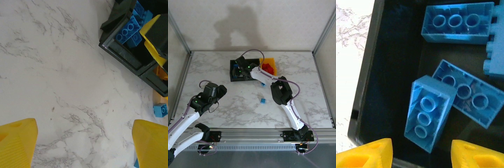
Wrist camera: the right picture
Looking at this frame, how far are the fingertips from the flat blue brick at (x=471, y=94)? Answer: 6.6 cm.
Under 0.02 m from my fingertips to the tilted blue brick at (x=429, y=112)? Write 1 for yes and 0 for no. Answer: 0
